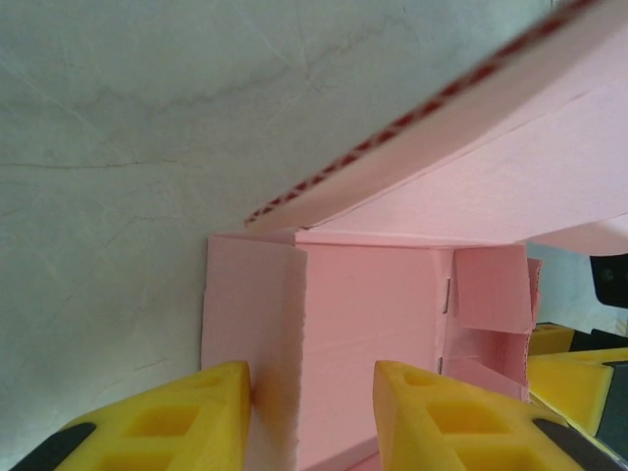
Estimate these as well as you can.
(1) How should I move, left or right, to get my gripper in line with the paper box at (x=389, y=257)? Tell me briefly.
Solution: Right for the paper box at (x=389, y=257).
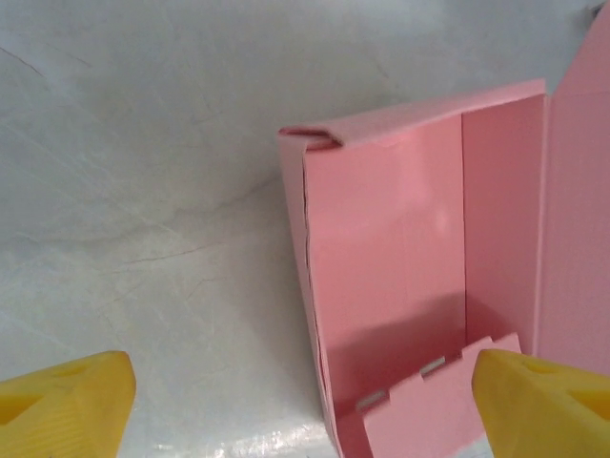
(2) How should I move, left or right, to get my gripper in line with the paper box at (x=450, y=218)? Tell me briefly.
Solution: Right for the paper box.
